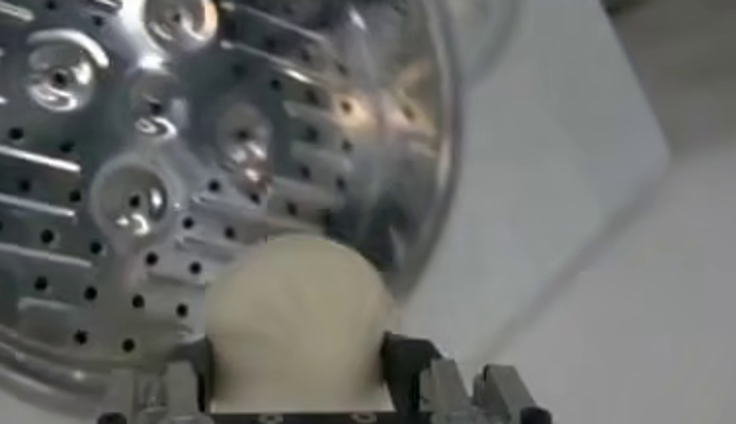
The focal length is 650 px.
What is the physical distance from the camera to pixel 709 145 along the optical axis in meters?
0.73

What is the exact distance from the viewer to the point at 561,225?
28.20 inches

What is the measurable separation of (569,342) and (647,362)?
0.227 ft

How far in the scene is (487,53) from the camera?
2.219 feet

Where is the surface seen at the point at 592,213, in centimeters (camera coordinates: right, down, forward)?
(23.5, 0.2, 72.8)

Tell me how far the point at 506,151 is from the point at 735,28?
46.2 centimetres

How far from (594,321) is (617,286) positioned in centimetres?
4.8

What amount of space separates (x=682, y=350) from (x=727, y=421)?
70 mm

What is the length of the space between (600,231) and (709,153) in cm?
14.3

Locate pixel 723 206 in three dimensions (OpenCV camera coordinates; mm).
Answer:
(317, -6, 632)

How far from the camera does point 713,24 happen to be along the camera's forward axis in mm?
970

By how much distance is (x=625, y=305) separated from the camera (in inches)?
22.72

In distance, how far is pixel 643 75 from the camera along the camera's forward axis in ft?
3.11

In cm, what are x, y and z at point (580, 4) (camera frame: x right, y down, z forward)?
(23.5, -23.3, 76.1)

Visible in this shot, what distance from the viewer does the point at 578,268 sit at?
2.136 ft

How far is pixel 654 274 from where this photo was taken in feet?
1.95

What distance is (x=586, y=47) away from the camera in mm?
761
